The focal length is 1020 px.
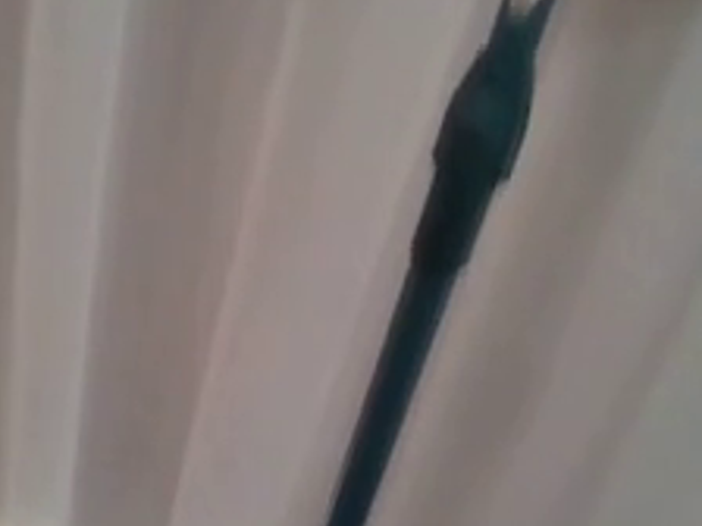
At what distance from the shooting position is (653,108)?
0.750 m

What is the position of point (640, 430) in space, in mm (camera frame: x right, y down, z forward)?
(252, 148, 901)

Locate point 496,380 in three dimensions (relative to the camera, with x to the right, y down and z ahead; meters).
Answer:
(0.123, 0.102, 0.880)

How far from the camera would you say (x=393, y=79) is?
0.749 metres

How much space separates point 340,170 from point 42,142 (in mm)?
231

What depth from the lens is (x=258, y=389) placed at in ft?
2.955

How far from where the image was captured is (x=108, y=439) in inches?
37.04

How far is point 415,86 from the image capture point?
749 millimetres

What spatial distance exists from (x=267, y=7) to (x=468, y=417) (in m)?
0.395

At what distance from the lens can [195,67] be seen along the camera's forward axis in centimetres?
74.7

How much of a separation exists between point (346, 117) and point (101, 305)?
272mm

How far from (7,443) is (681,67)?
0.673 meters

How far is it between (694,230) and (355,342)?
11.05 inches

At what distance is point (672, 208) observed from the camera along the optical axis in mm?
789

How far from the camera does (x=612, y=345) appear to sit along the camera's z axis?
0.854m

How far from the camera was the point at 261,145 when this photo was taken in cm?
77.2

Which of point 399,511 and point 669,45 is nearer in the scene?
point 669,45

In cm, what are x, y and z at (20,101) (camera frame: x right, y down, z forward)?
(-24.8, -11.9, 76.5)

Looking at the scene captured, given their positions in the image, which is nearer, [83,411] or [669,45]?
[669,45]

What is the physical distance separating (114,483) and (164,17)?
0.463 metres
